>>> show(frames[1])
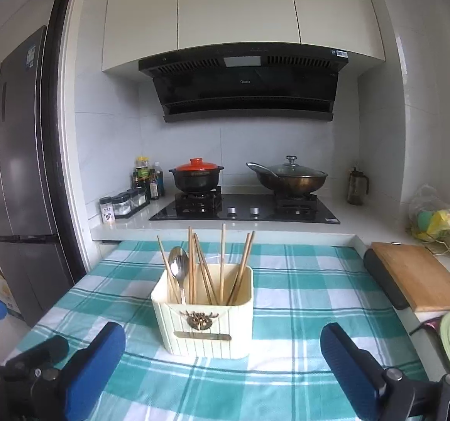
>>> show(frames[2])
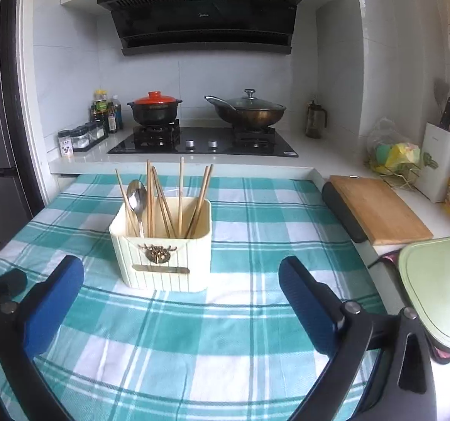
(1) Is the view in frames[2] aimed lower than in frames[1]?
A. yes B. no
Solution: A
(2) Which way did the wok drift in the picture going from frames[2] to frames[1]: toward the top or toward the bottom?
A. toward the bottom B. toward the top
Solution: A
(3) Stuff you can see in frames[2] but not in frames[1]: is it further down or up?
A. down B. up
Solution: A
